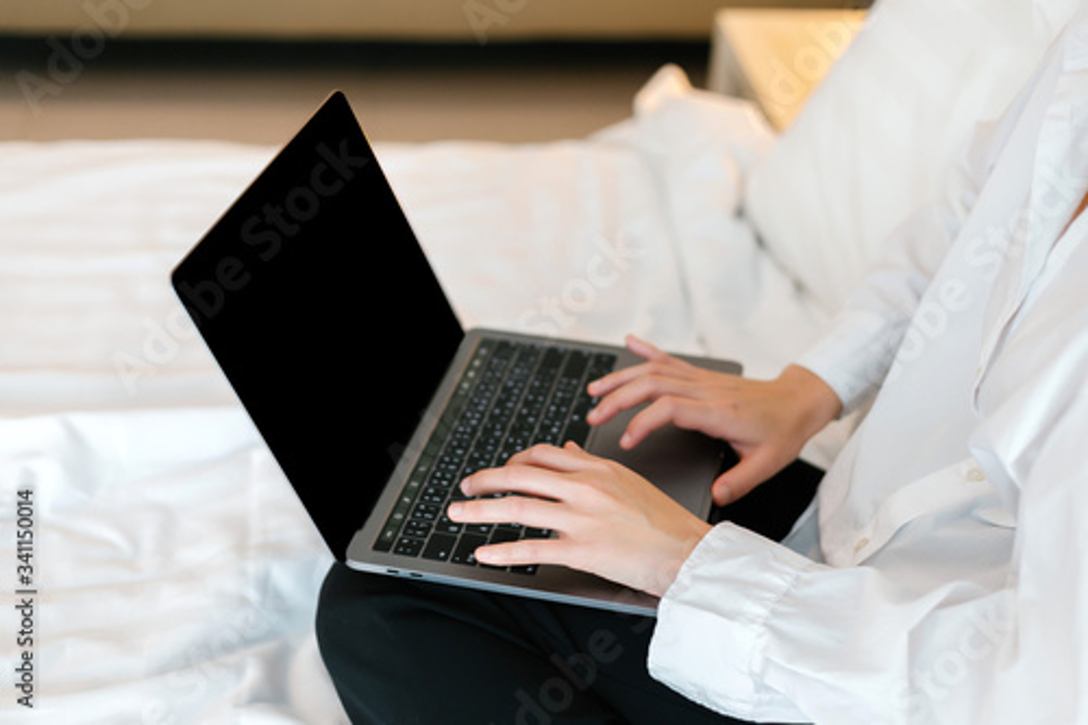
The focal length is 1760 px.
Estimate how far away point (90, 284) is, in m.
1.34
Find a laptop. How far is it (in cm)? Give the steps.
Position in the image: (399, 375)
Edge pixels: (225, 214), (651, 610)
Size in pixels = √((651 - 225)² + (610 - 214)²) = 582 px
Actual size ≈ 36.4 cm
Distance from the camera = focal length · actual size / size in pixels = 1760 · 36.4 / 582 = 110.1 cm
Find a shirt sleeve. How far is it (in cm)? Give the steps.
Position in the image: (899, 281)
Edge pixels: (832, 388), (1010, 114)
Size in pixels = √((1010 - 832)² + (388 - 114)²) = 327 px
Actual size ≈ 22.0 cm
Distance from the camera = focal length · actual size / size in pixels = 1760 · 22.0 / 327 = 118.4 cm
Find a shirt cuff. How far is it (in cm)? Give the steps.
Position in the image: (725, 623)
Edge pixels: (714, 708), (736, 525)
Size in pixels = √((736 - 714)² + (708 - 525)²) = 184 px
Actual size ≈ 10.2 cm
Distance from the camera = focal length · actual size / size in pixels = 1760 · 10.2 / 184 = 97.6 cm
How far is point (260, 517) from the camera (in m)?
1.14
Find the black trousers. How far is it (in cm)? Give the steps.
Position in the image: (510, 645)
Edge pixels: (331, 676), (801, 510)
Size in pixels = √((801 - 331)² + (676 - 510)²) = 498 px
Actual size ≈ 29.0 cm
Distance from the camera = focal length · actual size / size in pixels = 1760 · 29.0 / 498 = 102.5 cm
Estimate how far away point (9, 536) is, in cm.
110.2
